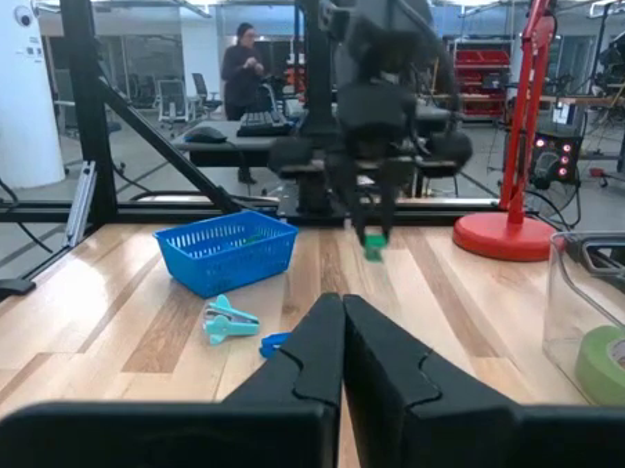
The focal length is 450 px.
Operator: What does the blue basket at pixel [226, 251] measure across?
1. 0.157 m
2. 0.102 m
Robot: 1
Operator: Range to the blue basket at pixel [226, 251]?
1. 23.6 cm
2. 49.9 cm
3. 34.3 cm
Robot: 2
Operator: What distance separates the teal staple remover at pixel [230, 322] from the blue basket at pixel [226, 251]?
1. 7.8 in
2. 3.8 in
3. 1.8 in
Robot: 2
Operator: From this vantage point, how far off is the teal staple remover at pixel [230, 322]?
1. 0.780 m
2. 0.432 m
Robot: 2
